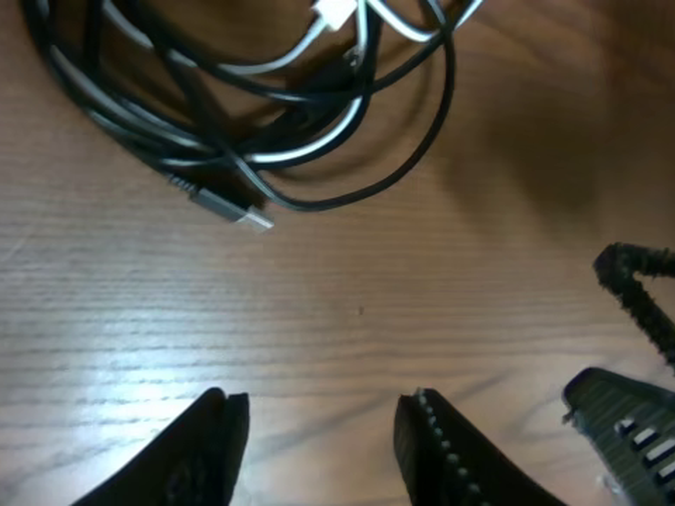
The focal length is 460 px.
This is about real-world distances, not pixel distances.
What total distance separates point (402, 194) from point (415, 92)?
48 millimetres

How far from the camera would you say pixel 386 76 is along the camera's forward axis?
194 millimetres

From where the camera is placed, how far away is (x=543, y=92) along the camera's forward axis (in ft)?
0.804

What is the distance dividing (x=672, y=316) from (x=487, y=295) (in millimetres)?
195

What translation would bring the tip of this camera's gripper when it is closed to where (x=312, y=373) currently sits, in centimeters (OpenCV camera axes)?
(-0.8, 2.7, 13.5)

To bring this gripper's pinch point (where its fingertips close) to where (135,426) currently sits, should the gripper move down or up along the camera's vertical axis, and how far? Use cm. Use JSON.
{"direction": "down", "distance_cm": 4.3}

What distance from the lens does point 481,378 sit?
28.2 cm

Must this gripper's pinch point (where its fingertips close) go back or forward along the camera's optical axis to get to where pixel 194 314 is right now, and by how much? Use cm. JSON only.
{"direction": "forward", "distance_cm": 10.0}

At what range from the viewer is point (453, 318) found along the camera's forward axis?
0.260 meters

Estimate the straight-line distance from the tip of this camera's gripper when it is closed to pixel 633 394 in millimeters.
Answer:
87

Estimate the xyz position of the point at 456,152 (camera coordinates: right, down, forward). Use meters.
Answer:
(0.059, -0.050, 0.231)

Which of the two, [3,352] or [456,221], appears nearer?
[3,352]

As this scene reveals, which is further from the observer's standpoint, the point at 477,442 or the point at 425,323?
the point at 425,323

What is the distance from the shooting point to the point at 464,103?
0.741 ft

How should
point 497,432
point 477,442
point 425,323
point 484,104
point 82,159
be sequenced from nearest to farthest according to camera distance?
point 477,442, point 82,159, point 484,104, point 425,323, point 497,432

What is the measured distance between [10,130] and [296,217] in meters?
0.110

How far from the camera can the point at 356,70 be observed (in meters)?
0.190

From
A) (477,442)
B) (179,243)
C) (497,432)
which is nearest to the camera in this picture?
(477,442)

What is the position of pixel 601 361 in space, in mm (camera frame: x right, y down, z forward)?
(188, 78, 331)

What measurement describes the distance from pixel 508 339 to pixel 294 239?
6.21 inches

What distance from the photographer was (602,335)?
0.324m

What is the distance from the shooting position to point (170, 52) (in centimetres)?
16.2

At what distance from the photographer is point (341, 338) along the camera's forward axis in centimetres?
23.1

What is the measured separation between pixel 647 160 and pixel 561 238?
0.081m

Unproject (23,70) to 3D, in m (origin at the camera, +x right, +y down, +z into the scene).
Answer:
(-0.105, -0.061, 0.148)

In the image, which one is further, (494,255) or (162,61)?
(494,255)

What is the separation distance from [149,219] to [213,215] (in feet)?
0.081
